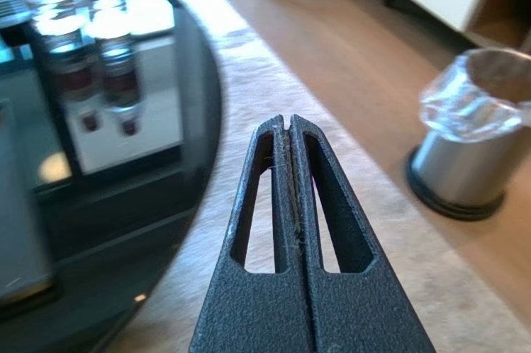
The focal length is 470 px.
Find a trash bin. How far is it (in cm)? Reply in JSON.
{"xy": [497, 116], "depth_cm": 79.2}
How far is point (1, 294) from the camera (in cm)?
38.5
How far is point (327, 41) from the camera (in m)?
1.480
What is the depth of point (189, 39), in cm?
64.4
